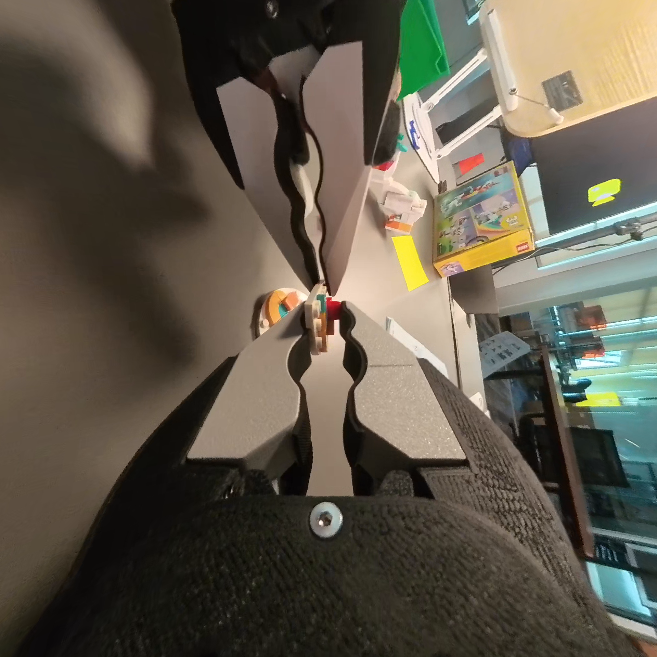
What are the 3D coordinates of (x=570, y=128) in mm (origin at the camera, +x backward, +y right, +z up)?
(-1393, 1223, 1012)

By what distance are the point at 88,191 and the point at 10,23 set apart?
69 millimetres

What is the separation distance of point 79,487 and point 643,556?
2.253m

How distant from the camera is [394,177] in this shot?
16.90 inches

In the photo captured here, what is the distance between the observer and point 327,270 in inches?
5.59

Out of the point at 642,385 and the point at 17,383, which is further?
the point at 642,385

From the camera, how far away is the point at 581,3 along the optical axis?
0.463 metres

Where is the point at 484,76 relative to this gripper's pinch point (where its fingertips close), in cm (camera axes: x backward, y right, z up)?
(-192.4, 117.7, 188.5)

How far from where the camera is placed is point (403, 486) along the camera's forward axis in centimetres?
5.8

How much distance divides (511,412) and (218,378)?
5.210 meters

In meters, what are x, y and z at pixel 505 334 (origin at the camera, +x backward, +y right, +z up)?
(-2.321, 1.488, -0.050)

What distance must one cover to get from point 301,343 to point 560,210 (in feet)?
7.999

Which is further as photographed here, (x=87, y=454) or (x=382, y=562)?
(x=87, y=454)

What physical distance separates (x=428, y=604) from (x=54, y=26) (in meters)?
0.239

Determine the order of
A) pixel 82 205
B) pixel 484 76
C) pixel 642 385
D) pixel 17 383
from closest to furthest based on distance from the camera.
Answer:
pixel 17 383 → pixel 82 205 → pixel 484 76 → pixel 642 385

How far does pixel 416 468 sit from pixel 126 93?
0.213 meters

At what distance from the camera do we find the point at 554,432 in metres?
2.095

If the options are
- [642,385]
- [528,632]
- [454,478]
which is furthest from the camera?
[642,385]

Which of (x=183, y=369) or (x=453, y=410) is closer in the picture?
(x=453, y=410)

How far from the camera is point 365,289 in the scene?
11.42 inches

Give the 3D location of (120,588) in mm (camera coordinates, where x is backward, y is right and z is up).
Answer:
(-42, -32, -40)

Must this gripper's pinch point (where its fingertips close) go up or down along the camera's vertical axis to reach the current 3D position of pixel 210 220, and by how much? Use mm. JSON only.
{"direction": "up", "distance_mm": 51}

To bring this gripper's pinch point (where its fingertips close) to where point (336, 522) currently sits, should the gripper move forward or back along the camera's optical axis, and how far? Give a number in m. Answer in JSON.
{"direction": "back", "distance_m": 0.102}

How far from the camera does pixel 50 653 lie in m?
0.039

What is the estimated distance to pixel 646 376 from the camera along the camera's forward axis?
475.3 cm

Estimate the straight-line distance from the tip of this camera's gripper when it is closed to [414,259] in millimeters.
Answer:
313

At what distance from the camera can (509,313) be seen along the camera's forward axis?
4973 millimetres
